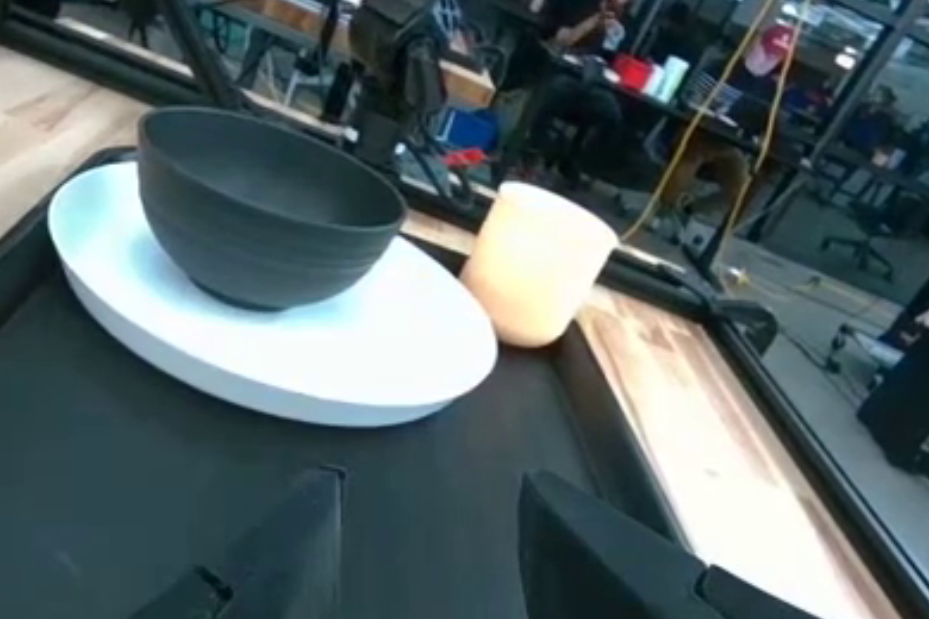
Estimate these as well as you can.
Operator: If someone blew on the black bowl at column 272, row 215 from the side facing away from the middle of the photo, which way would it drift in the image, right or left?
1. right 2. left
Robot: 1. right
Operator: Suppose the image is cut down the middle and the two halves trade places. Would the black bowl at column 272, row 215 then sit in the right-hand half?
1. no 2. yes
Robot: 2. yes
